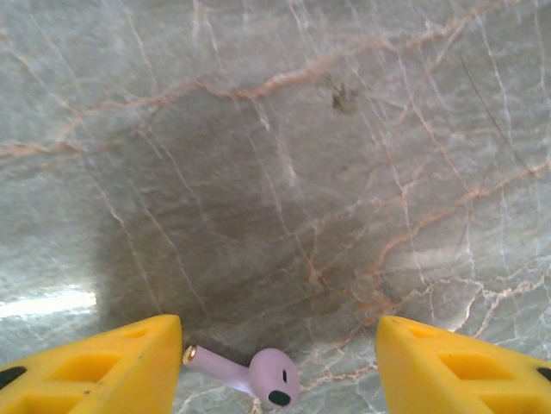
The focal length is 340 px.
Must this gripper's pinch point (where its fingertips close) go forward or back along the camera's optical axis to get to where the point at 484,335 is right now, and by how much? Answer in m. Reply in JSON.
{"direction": "forward", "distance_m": 0.019}

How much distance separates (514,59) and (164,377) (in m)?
0.123

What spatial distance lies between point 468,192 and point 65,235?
0.110 meters

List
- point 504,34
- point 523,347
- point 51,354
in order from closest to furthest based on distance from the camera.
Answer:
point 51,354
point 504,34
point 523,347

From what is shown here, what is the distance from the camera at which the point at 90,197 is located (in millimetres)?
81

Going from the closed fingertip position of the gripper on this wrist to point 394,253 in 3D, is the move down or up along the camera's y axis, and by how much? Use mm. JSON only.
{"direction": "up", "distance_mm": 21}

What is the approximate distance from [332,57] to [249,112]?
25mm

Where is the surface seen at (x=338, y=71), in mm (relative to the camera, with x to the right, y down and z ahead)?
(15, -33, 84)

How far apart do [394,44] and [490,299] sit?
0.086m

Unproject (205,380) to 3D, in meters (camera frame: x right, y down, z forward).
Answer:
(-0.022, 0.052, 0.099)

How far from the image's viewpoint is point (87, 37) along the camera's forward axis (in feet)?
0.240

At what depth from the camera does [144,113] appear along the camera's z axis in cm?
7.9

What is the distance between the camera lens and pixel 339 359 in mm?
105

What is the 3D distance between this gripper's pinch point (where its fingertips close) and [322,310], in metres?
0.014

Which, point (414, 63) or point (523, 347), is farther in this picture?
point (523, 347)

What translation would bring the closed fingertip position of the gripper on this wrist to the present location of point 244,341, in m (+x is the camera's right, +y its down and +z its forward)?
(-0.010, 0.005, 0.004)

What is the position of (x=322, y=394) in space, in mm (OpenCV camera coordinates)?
(14, 61, 107)

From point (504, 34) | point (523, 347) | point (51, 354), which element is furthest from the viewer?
point (523, 347)

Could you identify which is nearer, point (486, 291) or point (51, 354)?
point (51, 354)

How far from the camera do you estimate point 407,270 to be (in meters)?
0.101

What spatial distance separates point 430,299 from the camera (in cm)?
10.5

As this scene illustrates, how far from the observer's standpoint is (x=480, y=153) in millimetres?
96

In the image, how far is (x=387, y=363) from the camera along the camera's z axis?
0.280 ft

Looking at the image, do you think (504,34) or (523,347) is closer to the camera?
(504,34)

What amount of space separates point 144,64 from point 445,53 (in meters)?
0.076

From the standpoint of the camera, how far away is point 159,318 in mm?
86
